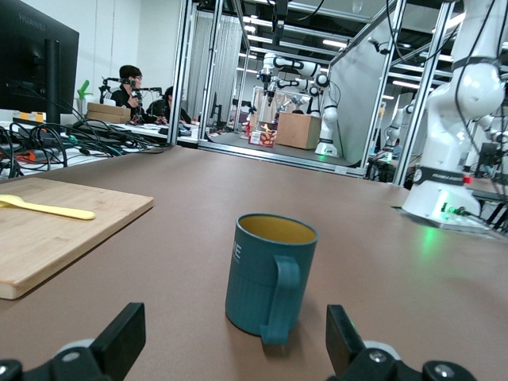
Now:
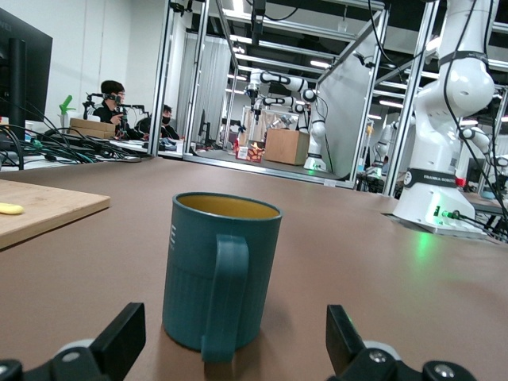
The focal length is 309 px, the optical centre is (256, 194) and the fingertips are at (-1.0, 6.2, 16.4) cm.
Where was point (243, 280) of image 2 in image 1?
[296, 290]
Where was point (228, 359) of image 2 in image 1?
[283, 342]
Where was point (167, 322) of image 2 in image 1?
[231, 313]
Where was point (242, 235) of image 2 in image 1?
[292, 255]
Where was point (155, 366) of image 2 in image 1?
[229, 347]
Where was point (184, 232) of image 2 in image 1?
[249, 252]
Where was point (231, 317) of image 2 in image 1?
[286, 314]
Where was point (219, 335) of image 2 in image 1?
[278, 326]
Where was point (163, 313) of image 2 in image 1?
[225, 306]
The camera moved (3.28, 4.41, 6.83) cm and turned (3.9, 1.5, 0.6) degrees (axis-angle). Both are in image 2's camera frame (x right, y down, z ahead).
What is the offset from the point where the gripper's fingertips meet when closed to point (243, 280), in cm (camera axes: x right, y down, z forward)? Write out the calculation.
Same point in image 1: (296, 290)
Lens distortion: small
With the camera's turn undone = (296, 290) rotated by (-3.9, -1.5, -0.6) degrees = (290, 313)
Shift in x = 290 - 243 = 47 px
Pixels from centre = 290 - 256 = 34 px
Depth = (focal length * move right - pixels from centre * move ahead) / shift = (309 * 3.28 - 34 * 6.83) / 47 = (1013.52 - 232.22) / 47 = 781.3 / 47 = 16.6 cm
Right of the camera = (x - centre x) * depth / focal length = (243 - 256) * 16.6 / 309 = -0.7 cm
Down from the camera = (y - centre y) * depth / focal length = (280 - 194) * 16.6 / 309 = 4.6 cm
Offset = (right, down, depth) - fingertips = (-0.7, 4.6, 16.6) - (-1.0, 6.2, 16.4) = (0.3, -1.6, 0.2) cm
Between the fingers? maybe
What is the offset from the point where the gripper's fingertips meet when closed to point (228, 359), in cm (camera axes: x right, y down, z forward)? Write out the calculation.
Same point in image 1: (283, 342)
Lens distortion: small
With the camera's turn undone = (283, 342) rotated by (-3.9, -1.5, -0.6) degrees = (277, 368)
Shift in x = 277 - 228 = 49 px
Pixels from centre = 277 - 256 = 21 px
Depth = (focal length * move right - pixels from centre * move ahead) / shift = (309 * 3.28 - 21 * 6.83) / 49 = (1013.52 - 143.43) / 49 = 870.09 / 49 = 17.8 cm
Right of the camera = (x - centre x) * depth / focal length = (228 - 256) * 17.8 / 309 = -1.6 cm
Down from the camera = (y - centre y) * depth / focal length = (359 - 194) * 17.8 / 309 = 9.5 cm
Offset = (right, down, depth) - fingertips = (-1.6, 9.5, 17.8) - (-1.0, 6.2, 16.4) = (-0.6, 3.3, 1.4) cm
Between the fingers? no
